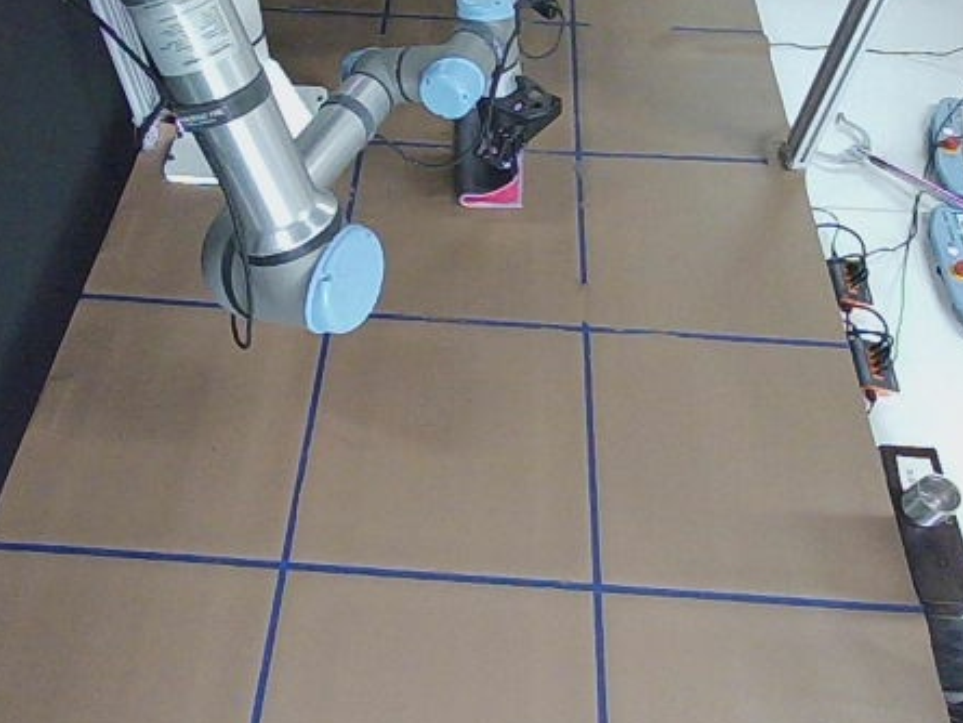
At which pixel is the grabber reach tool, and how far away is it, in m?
(855, 141), 1.622 m
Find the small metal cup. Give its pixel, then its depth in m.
(929, 501), 1.077 m
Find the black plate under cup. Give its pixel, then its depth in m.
(940, 559), 1.065 m
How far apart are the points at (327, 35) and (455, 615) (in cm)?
121.1
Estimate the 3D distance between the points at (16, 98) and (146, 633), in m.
0.796
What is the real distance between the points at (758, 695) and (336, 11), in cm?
148.3
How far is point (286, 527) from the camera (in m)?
1.050
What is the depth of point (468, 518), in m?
1.059
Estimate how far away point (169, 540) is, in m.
1.038
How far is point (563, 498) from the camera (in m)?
1.072
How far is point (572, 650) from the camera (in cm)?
96.0
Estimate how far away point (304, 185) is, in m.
0.785
